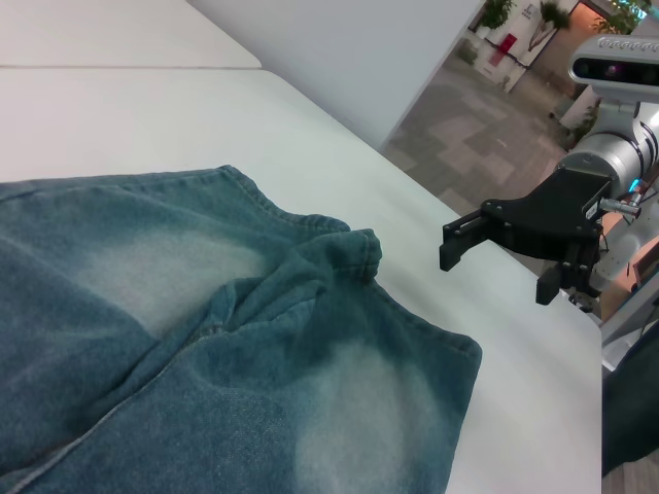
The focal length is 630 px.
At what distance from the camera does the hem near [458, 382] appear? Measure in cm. 47.4 cm
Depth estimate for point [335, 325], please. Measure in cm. 44.1 cm
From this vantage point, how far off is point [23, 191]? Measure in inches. 15.4 in
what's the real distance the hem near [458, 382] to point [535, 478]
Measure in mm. 84 mm
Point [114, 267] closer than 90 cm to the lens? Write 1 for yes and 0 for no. 1
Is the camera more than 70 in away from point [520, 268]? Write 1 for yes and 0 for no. 0
